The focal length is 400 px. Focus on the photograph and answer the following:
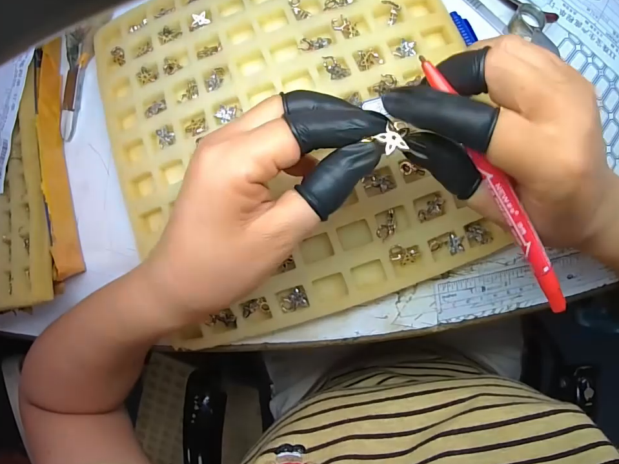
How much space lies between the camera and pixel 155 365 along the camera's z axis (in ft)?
2.147

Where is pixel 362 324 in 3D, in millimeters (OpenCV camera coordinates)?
(35, 62, 258)

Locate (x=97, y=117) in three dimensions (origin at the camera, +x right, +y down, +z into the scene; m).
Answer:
(-0.172, -0.087, 0.279)

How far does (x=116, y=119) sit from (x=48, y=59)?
0.096m

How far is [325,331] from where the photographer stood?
0.856 feet

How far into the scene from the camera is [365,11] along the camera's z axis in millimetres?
237

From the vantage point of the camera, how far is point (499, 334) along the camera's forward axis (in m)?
0.493

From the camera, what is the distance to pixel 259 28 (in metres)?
0.250

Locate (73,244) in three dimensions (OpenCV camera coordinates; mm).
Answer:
(-179, 15, 264)

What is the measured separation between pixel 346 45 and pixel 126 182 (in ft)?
0.586

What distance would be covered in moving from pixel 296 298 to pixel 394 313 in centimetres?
6.5

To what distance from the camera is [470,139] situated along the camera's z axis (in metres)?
0.131

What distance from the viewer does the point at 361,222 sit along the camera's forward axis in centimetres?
24.4

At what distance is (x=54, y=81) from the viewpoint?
26.7 cm

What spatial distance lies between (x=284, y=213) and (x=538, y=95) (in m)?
0.111

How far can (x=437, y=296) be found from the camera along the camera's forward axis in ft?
0.827
